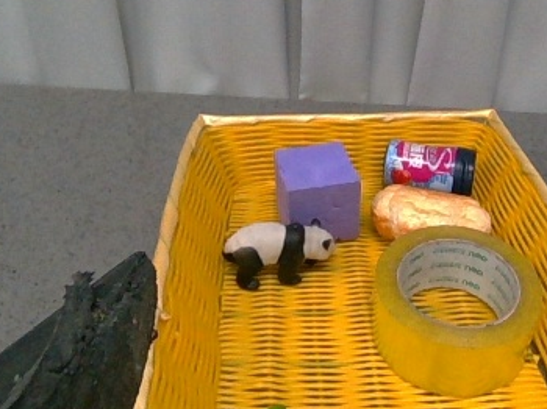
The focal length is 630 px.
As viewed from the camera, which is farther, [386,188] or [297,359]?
[386,188]

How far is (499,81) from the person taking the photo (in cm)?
68.4

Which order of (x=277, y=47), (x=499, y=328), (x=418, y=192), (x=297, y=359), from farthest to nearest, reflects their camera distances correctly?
(x=277, y=47) → (x=418, y=192) → (x=297, y=359) → (x=499, y=328)

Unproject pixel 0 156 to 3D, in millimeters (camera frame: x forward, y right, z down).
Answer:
(638, -262, -47)

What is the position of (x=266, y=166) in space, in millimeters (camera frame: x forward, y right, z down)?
(578, -6, -35)

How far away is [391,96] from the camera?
2.329ft

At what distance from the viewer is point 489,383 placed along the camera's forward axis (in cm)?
38.3

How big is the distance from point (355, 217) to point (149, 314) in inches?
15.93

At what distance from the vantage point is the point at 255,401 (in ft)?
1.289

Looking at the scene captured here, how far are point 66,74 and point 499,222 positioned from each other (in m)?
0.514

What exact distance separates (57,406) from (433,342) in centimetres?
32.1

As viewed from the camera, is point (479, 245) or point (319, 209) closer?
point (479, 245)

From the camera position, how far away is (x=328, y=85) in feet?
2.304

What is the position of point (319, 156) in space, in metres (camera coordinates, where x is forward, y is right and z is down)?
(0.499, 0.037, -0.038)

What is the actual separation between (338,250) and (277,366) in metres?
0.122

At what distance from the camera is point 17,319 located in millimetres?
468

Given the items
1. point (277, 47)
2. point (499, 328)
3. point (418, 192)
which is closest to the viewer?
point (499, 328)

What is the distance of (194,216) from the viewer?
0.480 m

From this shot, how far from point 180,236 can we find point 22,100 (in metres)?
0.382

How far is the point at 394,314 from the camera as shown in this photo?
38.5 centimetres

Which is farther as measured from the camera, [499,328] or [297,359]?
[297,359]

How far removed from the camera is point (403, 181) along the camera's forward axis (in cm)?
52.7
